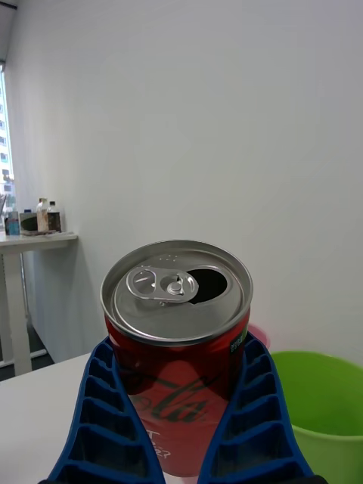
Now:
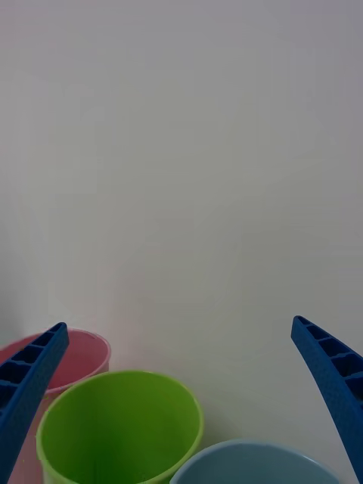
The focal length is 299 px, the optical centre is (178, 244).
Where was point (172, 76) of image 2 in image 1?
[317, 79]
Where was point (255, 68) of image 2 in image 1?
out of view
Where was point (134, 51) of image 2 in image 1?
[272, 62]
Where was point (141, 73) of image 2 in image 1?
[281, 81]
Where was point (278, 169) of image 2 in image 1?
out of view
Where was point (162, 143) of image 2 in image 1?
[305, 142]
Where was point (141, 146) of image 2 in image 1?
[281, 147]
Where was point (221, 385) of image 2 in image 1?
out of view
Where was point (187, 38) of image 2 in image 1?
[334, 41]
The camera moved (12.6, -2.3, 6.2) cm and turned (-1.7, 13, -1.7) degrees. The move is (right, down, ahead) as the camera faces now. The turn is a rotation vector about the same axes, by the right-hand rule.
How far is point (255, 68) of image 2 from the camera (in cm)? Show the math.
Match in image 1: out of view, so can't triangulate
Depth by eye: about 36.9 cm
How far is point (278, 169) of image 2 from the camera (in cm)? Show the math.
Match in image 1: out of view, so can't triangulate
Depth by eye: about 36.9 cm
